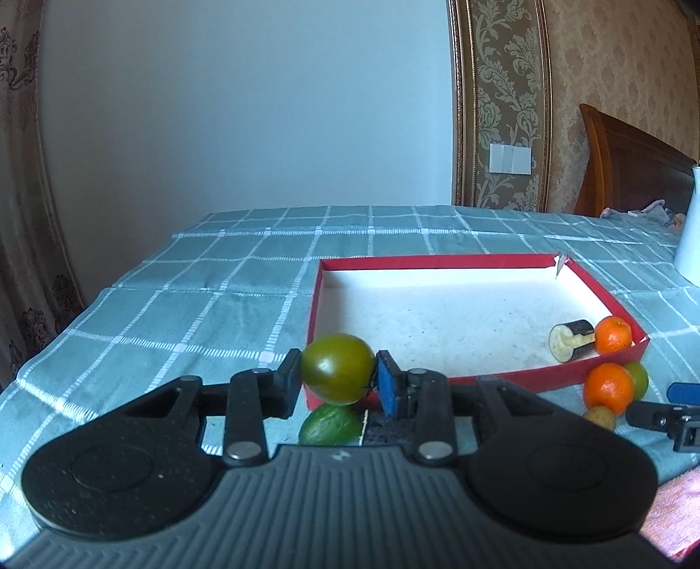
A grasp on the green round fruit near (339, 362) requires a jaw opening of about 3.0 cm.
